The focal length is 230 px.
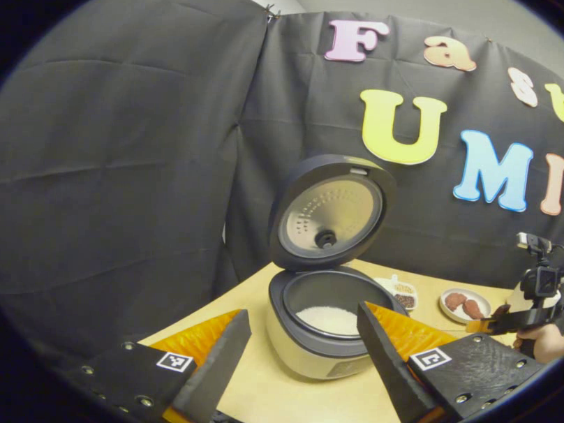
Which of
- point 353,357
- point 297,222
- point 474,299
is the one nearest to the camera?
point 353,357

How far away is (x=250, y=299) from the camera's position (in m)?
0.577

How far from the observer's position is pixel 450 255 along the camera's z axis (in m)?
0.727

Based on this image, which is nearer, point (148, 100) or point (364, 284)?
point (364, 284)

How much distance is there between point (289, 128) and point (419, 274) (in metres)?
0.930

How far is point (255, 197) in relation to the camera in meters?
1.027

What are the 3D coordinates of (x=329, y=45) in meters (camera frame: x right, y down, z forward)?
(0.204, -0.897, 0.765)

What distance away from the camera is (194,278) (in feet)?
3.102

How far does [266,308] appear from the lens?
1.780ft

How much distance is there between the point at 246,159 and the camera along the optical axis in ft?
3.289

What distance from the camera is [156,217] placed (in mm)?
753

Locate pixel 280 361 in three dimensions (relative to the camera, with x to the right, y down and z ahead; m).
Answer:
(-0.011, 0.355, 0.368)

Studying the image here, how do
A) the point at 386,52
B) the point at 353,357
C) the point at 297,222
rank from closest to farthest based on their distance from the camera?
the point at 353,357
the point at 297,222
the point at 386,52

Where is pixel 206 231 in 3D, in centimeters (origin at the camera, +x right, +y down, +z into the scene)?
(-34.0, 10.2, 95.7)

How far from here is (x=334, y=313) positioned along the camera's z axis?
1.491ft

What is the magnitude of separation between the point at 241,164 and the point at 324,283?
29.52 inches

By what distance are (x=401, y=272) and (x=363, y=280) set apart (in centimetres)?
45.8

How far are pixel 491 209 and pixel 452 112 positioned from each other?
0.480 meters

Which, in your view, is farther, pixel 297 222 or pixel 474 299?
pixel 474 299

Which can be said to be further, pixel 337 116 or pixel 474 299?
pixel 337 116

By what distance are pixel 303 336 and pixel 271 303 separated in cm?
9.8

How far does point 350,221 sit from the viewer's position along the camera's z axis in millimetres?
439

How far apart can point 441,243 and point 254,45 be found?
1386 mm
